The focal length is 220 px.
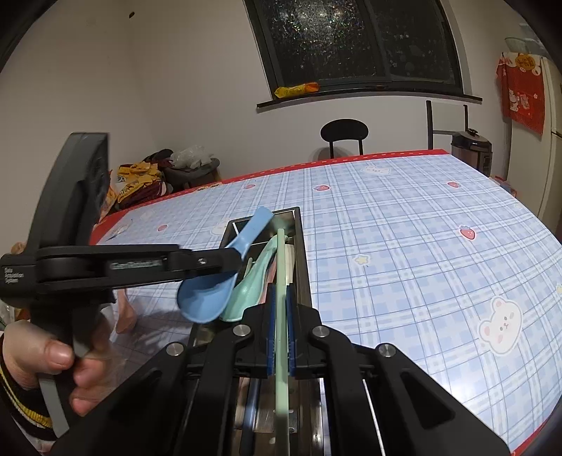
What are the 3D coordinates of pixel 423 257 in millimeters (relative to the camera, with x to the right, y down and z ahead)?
(162, 27, 203)

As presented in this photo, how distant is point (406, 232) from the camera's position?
0.795 ft

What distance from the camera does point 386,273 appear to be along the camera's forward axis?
0.662ft

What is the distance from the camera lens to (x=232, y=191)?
19.95 inches

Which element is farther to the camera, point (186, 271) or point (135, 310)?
point (135, 310)

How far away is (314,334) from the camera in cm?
7.8

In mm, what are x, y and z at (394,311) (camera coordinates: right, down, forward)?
(102, 70, 164)

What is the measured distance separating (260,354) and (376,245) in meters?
0.21

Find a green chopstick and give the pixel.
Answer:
[281, 280]

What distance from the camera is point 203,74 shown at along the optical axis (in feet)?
3.21

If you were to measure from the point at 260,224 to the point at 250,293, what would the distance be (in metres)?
0.07

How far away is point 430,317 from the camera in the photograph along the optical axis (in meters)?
0.14

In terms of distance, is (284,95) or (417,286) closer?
(417,286)

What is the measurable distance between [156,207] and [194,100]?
898mm

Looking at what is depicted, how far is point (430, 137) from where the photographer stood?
1037mm

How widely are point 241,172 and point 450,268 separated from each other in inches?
50.61

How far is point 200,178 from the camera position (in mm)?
1145

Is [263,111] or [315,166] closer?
[315,166]
